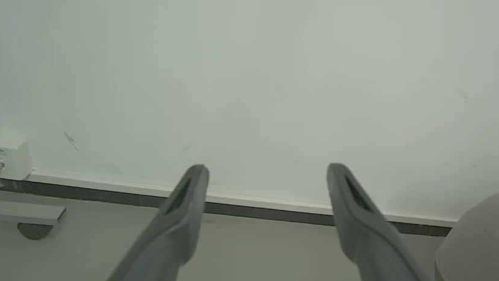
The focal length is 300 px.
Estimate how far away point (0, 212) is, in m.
0.597
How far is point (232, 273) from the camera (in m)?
0.676
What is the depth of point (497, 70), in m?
0.653
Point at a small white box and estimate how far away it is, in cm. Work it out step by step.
Pixel: (2, 149)
Endpoints: (1, 135), (9, 178)
Size in pixels = sqrt((9 - 1)^2 + (178 - 135)^2) = 44 px
Real size: about 10.3 cm
Distance from the camera = focal length * real size / size in pixels = 300 * 10.3 / 44 = 70.2 cm
